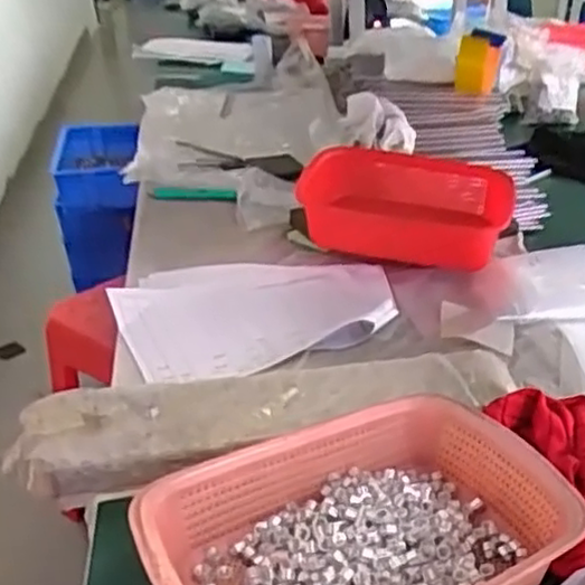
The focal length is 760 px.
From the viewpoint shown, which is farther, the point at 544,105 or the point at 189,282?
the point at 544,105

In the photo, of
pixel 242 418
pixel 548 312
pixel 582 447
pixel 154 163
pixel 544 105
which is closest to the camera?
pixel 582 447

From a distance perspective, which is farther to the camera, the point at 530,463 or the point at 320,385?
the point at 320,385

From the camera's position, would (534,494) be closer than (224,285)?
Yes

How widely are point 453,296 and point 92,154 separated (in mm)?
1486

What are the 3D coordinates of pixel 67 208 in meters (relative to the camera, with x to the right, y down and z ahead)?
(-0.519, -0.183, 2.037)

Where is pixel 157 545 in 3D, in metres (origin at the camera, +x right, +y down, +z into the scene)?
(-0.087, 0.165, 0.499)

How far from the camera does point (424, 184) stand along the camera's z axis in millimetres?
1160

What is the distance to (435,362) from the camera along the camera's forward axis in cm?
77.1

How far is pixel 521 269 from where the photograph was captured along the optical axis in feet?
3.30

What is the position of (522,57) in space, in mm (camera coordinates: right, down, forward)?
(526, -524, 1755)

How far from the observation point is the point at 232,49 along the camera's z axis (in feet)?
7.08

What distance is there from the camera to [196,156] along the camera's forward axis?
55.40 inches

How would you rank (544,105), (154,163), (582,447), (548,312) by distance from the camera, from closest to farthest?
(582,447)
(548,312)
(154,163)
(544,105)

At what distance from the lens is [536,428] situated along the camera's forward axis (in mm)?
659

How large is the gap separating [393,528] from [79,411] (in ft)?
0.99

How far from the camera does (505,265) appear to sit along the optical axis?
3.320 ft

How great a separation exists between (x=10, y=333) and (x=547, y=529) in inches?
76.82

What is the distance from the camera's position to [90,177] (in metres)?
2.00

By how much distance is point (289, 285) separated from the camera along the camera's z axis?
987mm

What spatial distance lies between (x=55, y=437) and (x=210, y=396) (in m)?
0.14

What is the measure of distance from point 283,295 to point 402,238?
0.19m

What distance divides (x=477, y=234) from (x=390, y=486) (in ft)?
1.56
